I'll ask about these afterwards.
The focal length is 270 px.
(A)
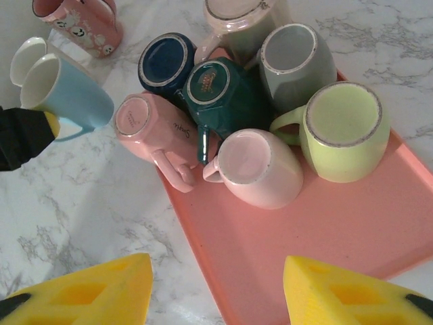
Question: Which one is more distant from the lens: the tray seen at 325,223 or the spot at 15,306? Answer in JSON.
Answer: {"value": "tray seen at 325,223"}

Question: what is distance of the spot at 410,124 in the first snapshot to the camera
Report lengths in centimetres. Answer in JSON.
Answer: {"value_cm": 28.4}

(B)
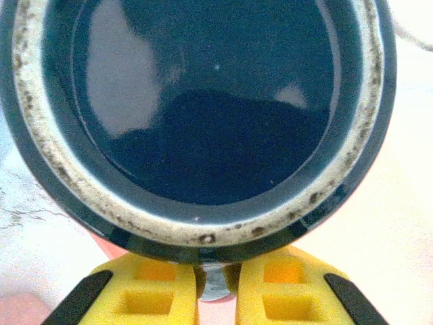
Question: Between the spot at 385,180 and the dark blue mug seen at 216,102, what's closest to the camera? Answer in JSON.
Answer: {"value": "dark blue mug seen at 216,102"}

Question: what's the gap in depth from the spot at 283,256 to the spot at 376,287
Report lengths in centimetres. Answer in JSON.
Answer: {"value_cm": 18.5}

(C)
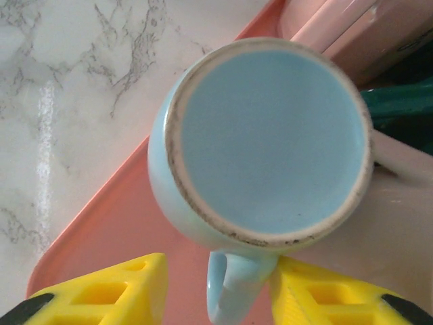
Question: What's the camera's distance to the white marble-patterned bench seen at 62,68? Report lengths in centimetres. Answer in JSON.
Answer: {"value_cm": 17.3}

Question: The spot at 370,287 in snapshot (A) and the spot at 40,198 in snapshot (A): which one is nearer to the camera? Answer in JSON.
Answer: {"value": "spot at 370,287 in snapshot (A)"}

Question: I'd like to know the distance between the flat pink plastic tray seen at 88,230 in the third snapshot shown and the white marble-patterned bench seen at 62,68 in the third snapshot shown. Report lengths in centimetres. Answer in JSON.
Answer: {"value_cm": 10.7}

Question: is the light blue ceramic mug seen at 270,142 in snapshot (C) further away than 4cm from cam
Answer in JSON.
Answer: {"value": true}

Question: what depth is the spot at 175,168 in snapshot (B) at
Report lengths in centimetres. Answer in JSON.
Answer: {"value_cm": 6.4}

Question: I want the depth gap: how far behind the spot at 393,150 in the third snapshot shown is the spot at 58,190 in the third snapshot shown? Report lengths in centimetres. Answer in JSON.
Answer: {"value_cm": 5.7}

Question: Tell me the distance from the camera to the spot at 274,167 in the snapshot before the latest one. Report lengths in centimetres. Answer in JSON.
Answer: {"value_cm": 6.6}

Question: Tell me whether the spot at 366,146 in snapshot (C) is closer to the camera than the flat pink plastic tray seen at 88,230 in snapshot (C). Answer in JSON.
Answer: {"value": true}

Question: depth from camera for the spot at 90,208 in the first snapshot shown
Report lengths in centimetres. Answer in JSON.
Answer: {"value_cm": 44.2}

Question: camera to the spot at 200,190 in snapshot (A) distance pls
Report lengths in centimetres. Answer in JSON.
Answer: {"value_cm": 36.5}

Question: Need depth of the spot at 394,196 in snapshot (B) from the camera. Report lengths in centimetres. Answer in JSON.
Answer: {"value_cm": 26.2}

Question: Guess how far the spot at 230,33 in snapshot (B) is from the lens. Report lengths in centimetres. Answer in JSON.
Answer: {"value_cm": 6.3}

